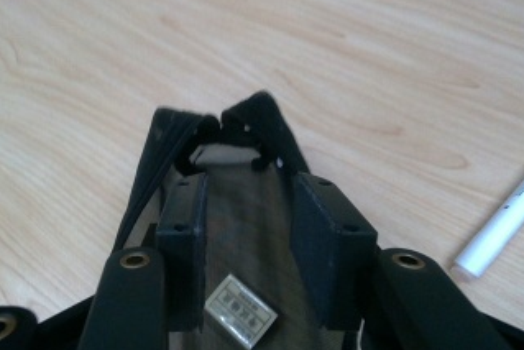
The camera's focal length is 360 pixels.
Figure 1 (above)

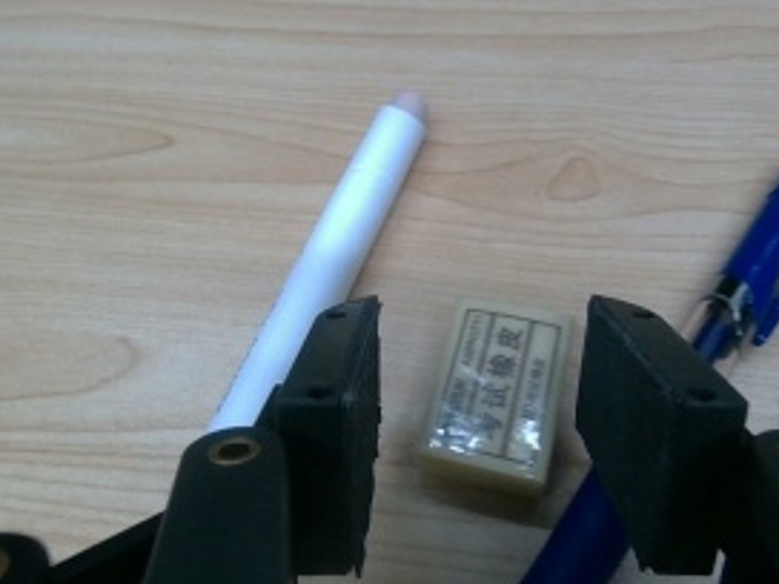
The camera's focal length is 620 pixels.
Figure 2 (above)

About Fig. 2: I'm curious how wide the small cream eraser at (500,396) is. 2.0 centimetres
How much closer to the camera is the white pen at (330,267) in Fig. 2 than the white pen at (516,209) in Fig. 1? 6.3 centimetres
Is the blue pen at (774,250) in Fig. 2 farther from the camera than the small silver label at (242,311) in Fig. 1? No
